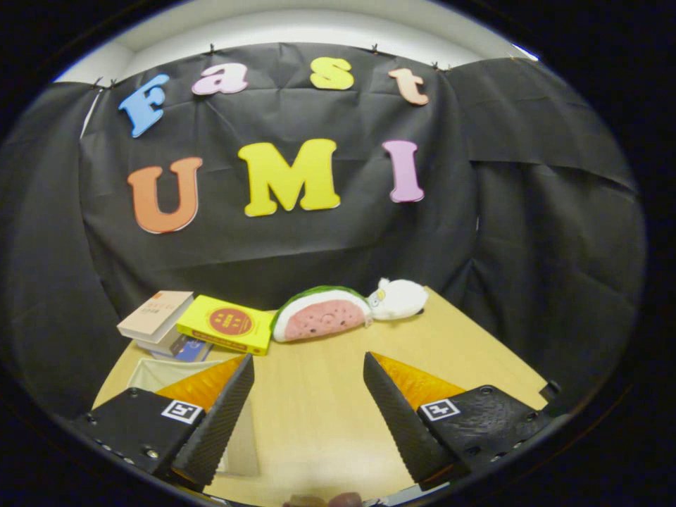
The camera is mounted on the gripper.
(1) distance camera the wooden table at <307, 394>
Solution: 39.7 centimetres
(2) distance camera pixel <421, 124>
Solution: 80.8 centimetres
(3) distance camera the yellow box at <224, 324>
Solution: 53.1 centimetres
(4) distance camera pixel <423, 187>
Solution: 89.5 centimetres
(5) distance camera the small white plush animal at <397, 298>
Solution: 64.9 centimetres
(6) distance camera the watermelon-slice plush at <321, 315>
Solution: 58.4 centimetres
